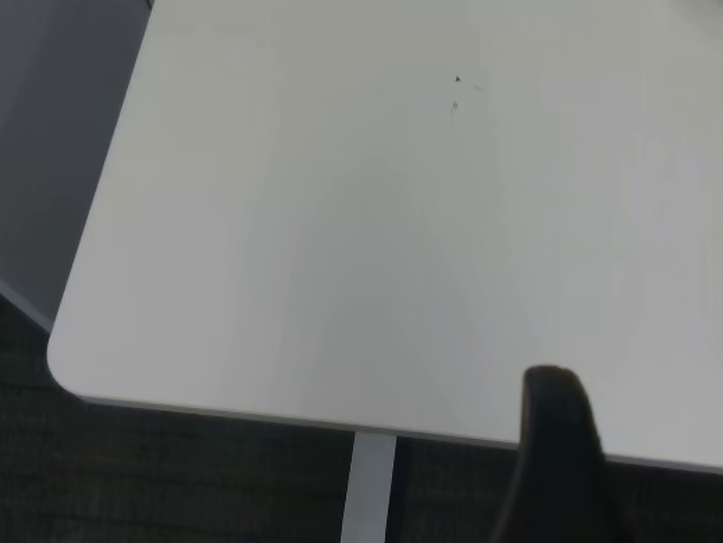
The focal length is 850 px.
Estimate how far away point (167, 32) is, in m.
0.616
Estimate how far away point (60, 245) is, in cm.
98.7
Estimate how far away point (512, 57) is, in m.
0.594
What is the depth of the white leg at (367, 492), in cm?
127.5
